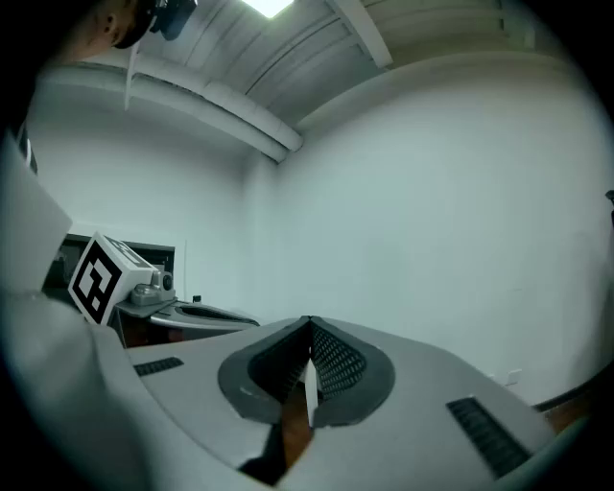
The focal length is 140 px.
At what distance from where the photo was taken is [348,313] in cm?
88.0

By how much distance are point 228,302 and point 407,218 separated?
1604 mm

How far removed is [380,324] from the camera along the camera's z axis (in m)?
0.734

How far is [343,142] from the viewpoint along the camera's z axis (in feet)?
3.395

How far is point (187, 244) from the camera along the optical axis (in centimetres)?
106.6

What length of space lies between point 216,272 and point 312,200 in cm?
111.2

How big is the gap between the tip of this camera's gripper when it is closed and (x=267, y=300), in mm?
1190

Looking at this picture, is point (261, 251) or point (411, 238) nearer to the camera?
point (411, 238)

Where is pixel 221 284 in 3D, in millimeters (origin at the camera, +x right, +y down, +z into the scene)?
(-840, 354, 1247)

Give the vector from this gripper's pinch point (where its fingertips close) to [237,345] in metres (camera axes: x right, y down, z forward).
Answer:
(-0.028, -0.005, -0.048)

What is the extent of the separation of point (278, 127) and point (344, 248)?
4.219 ft

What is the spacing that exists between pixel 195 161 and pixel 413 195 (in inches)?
77.10

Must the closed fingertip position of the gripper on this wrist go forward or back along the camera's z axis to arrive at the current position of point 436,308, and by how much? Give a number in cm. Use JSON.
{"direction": "forward", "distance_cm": 44.7}

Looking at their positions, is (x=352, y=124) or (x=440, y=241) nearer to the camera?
(x=440, y=241)

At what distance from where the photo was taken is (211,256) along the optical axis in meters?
1.227

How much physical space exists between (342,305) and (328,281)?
7.49 inches

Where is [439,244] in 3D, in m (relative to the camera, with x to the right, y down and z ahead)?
(0.667, -0.018, 0.586)

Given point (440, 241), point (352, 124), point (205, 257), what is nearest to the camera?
point (440, 241)

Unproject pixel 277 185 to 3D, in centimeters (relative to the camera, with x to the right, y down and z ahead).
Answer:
(-34.1, -68.6, 150.9)

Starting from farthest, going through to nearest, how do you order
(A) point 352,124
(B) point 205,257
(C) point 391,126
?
(B) point 205,257
(A) point 352,124
(C) point 391,126

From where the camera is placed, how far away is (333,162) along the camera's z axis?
3.575ft

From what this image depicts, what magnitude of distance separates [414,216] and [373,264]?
1.184 ft

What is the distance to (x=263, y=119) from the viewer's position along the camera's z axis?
1017 mm

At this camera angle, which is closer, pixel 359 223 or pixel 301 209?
pixel 359 223

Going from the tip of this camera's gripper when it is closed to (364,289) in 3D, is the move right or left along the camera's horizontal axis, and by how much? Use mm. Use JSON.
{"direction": "right", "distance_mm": 346}

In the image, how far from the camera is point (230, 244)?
1395 millimetres

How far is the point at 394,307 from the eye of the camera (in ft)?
2.291
